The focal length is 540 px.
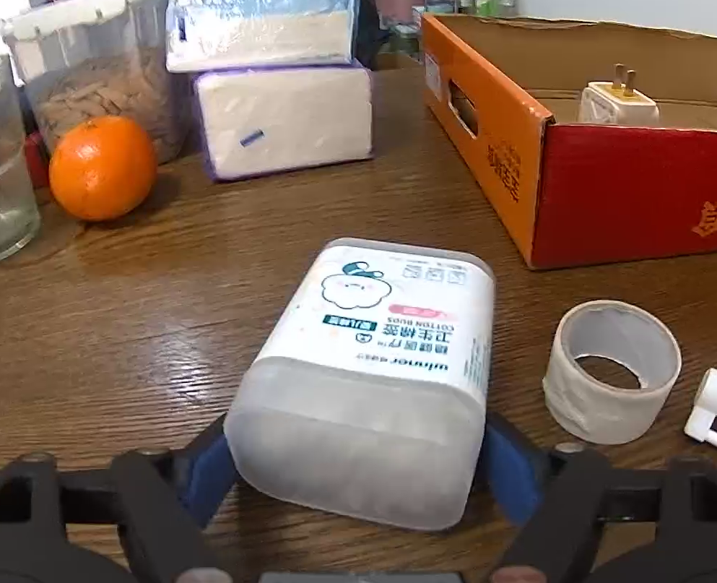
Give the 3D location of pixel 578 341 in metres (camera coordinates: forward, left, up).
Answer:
(0.177, -0.077, -0.017)

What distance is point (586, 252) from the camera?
0.729 feet

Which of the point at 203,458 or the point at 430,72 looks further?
the point at 430,72

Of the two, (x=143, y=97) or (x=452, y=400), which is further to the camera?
(x=143, y=97)

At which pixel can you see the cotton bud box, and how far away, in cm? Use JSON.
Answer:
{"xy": [374, 367], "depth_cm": 12.8}

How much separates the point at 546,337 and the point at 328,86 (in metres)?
0.18

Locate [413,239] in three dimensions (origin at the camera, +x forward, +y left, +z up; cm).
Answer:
(25.1, -2.6, 2.4)

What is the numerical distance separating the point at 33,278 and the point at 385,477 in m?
0.22

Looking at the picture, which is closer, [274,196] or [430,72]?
[274,196]

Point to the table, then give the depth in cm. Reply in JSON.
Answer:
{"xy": [112, 329], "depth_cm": 21.3}

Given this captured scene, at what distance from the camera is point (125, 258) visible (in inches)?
9.96

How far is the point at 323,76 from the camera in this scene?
0.28 m

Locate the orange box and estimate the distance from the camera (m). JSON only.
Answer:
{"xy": [640, 184], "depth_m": 0.199}

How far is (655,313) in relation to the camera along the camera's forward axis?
0.666 ft

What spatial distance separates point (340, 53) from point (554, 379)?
20.5 centimetres

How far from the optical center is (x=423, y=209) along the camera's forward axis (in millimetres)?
273

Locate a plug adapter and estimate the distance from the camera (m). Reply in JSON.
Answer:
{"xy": [619, 101], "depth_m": 0.260}

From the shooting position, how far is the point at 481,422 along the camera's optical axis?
12.1 centimetres

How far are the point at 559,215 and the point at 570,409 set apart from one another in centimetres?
8.6

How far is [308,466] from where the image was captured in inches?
4.88

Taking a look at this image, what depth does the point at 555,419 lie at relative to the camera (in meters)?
0.17
